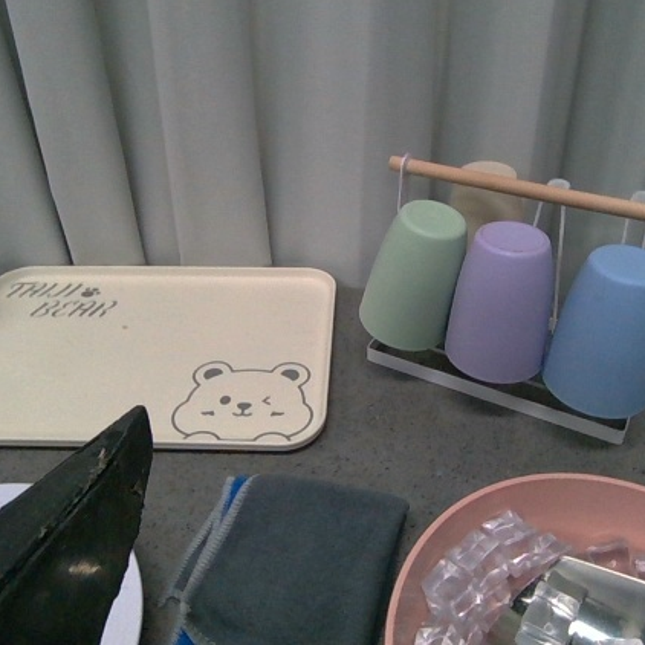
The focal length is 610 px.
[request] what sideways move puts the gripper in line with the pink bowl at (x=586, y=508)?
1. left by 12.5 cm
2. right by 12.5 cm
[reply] 2
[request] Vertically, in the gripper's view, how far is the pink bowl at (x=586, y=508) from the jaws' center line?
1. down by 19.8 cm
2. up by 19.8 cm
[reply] 1
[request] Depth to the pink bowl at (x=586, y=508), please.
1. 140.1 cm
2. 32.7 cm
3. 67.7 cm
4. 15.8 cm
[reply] 2
